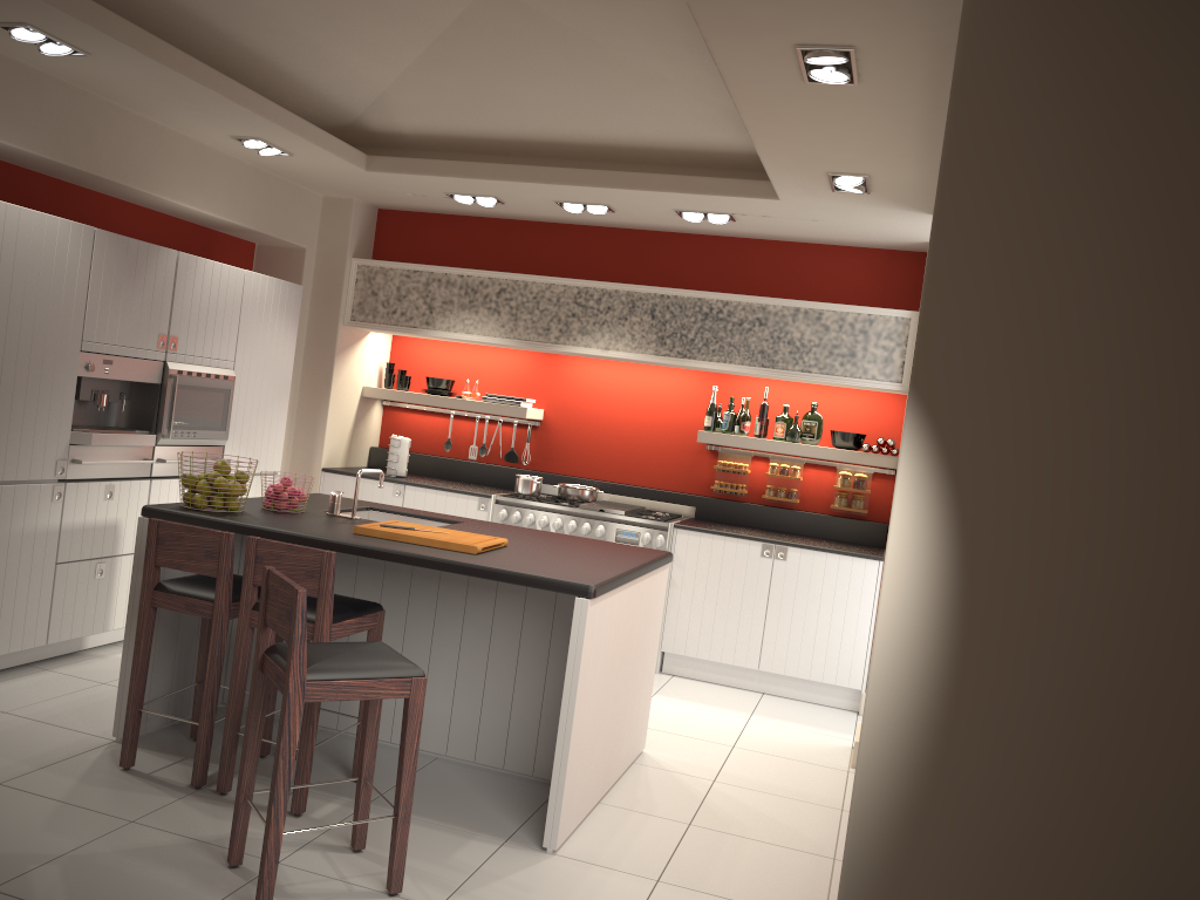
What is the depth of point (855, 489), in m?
7.245
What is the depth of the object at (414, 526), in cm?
453.3
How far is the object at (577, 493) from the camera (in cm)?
763.1
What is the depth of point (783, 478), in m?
7.377
